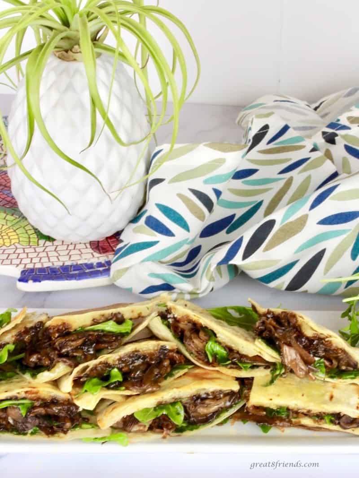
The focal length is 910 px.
(1) the white pineapple-shaped vase at (72, 142), width
Solution: 10.2 cm.
(2) Based on this photo, what's the distance between the folded tortilla at (176, 407) and the white pineapple-shaped vase at (72, 142)?
Solution: 21.2 cm.
(3) Tell me the distance from the camera to the white pineapple-shaped vase at (72, 142).
Solution: 68.6 cm.
